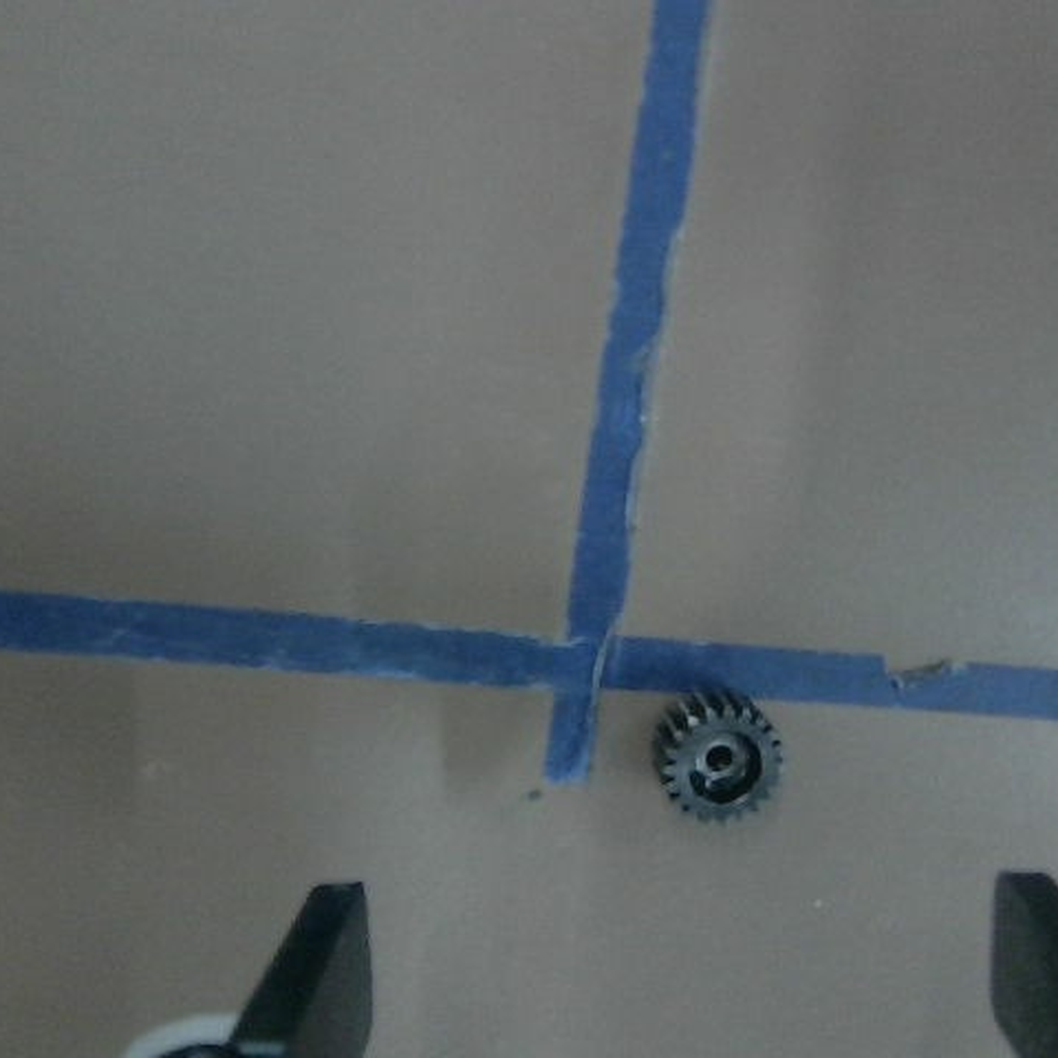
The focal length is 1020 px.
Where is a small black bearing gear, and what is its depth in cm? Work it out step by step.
Location: (717, 759)
Opposite edges: (653, 754), (781, 754)
Apparent size = 781 - 653 = 128 px
Physical size ~ 2.3 cm
Distance = focal length * physical size / apparent size = 1020 * 2.3 / 128 = 18.3 cm
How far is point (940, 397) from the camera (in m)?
0.180
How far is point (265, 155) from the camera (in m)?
0.157
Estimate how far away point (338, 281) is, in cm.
16.2
